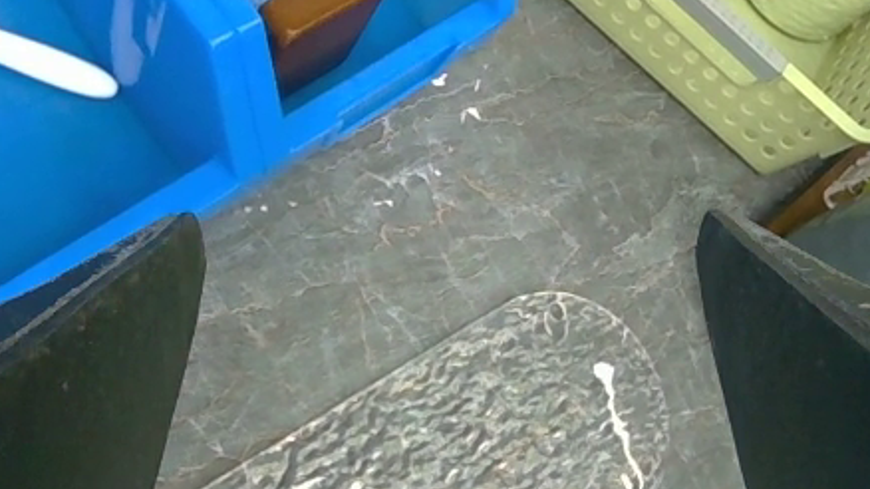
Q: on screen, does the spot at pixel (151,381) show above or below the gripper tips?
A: below
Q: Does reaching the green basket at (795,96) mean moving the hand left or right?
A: right
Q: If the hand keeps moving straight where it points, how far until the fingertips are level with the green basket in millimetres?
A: 221
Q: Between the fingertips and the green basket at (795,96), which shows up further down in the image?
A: the fingertips
